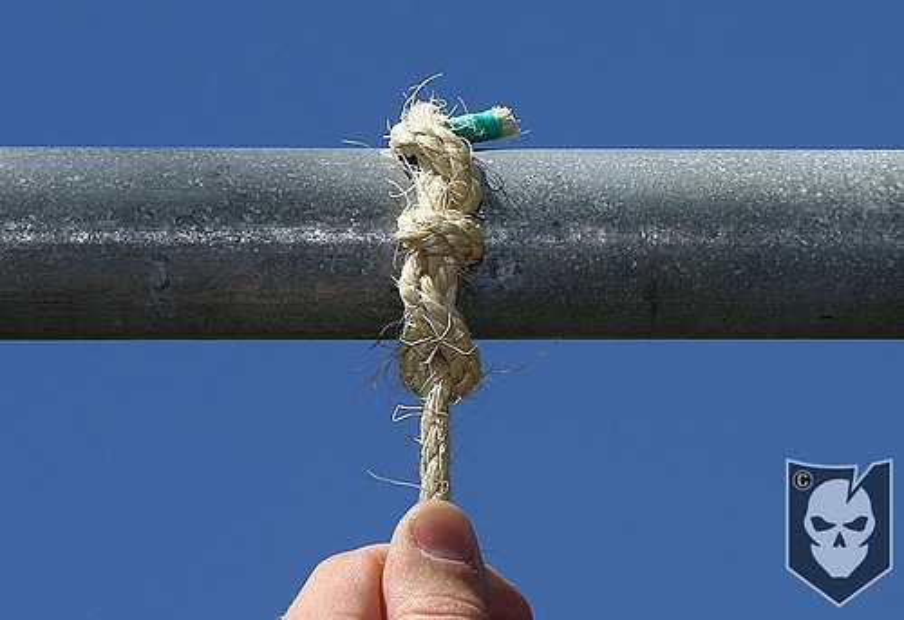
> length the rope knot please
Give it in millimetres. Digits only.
96
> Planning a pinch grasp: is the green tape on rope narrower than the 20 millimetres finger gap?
yes
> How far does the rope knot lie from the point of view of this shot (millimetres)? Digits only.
627
